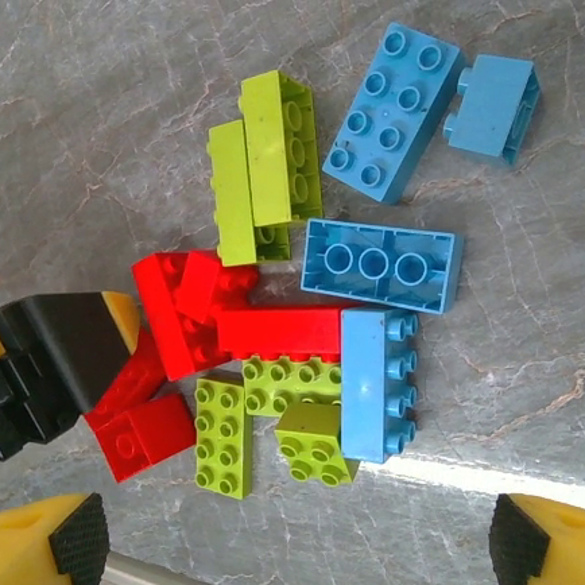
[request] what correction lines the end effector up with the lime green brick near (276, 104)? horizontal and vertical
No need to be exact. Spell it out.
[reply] zero inches to the left, two inches up
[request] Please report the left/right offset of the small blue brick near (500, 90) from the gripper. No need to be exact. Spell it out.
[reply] three inches to the right
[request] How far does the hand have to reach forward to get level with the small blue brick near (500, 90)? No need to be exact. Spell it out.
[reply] five inches
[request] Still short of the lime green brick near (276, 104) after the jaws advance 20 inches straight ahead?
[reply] no
